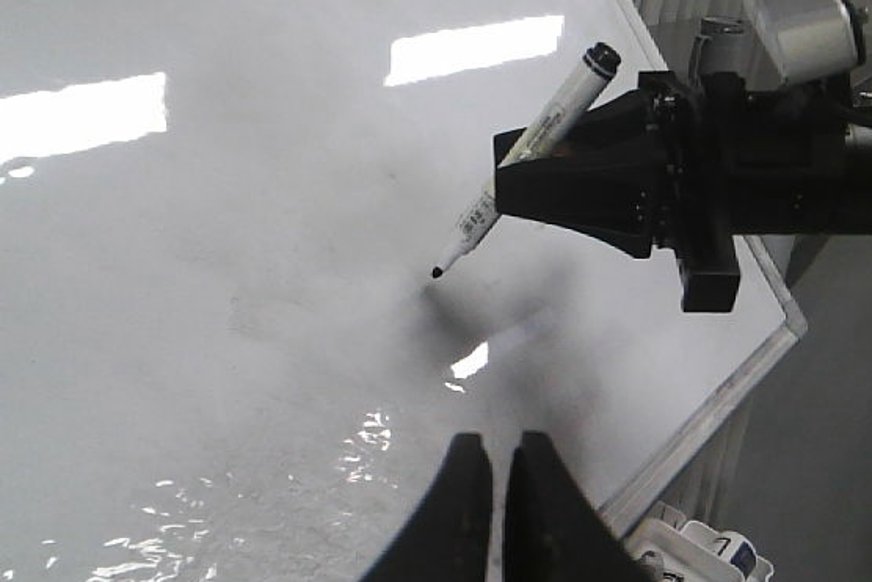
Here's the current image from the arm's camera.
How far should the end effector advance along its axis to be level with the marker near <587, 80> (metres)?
I'd say 0.220 m.
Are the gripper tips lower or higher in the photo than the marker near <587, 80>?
The gripper tips are lower in the photo.
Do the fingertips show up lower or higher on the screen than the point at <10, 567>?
In the image, the fingertips appear higher than the point at <10, 567>.
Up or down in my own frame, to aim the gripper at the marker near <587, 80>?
It's up.
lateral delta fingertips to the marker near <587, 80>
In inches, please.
About 1.5 in right, I think.
